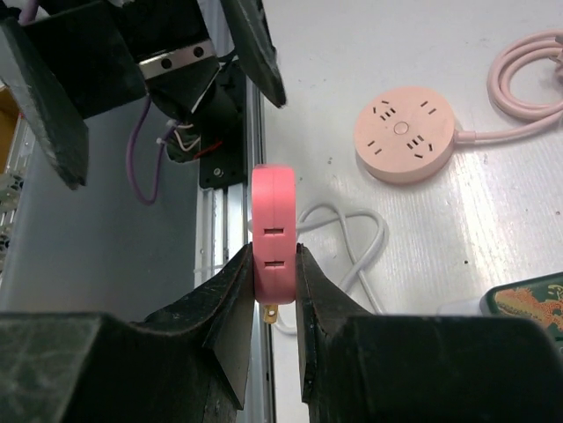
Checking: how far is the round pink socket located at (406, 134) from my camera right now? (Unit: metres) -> About 0.348 m
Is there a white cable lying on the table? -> Yes, there is.
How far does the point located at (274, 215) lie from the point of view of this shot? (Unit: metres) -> About 0.129 m
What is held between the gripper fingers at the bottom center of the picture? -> A pink slotted block
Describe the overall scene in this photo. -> Dark gripper fingers at the bottom hold a narrow pink object with slots near the edge of a pale tabletop. On the table are a round pink socket with a coiled pink cord, a loose white cable and a green patterned item at the right. Another dark gripper with some exposed wiring is visible at the upper left.
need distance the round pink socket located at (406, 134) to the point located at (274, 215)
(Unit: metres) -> About 0.264 m
